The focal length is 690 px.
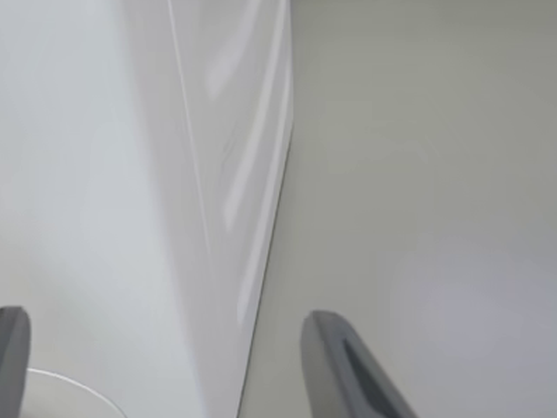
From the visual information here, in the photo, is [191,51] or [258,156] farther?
[258,156]

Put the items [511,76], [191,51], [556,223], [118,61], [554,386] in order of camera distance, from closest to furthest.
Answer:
[118,61] → [191,51] → [554,386] → [556,223] → [511,76]

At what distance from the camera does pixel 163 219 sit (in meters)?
0.280

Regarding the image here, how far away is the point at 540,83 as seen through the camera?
75.0cm

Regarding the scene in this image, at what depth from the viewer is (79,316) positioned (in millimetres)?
331

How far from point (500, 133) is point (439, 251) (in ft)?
0.550

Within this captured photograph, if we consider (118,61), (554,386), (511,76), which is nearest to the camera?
(118,61)

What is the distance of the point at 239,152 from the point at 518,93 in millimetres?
411

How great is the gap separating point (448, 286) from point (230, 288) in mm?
209

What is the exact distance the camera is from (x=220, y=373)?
1.335 feet

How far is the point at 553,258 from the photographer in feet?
1.905

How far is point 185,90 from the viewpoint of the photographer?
0.296 metres

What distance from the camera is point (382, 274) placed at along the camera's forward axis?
579 mm

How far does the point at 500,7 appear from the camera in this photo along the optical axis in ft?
2.826

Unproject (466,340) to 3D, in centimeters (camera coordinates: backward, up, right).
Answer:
(-52.9, -9.5, 13.3)

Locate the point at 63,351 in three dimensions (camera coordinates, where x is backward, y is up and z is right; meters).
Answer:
(-0.355, -0.077, -0.114)

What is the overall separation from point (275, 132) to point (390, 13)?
1.190 ft

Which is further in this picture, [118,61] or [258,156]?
[258,156]

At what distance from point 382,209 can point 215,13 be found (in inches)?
13.07

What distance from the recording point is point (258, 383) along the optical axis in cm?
50.6

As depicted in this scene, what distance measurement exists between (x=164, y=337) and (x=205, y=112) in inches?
4.41

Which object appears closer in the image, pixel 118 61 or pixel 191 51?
pixel 118 61

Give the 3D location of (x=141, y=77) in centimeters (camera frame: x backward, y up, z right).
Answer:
(-23.9, 4.6, -4.8)
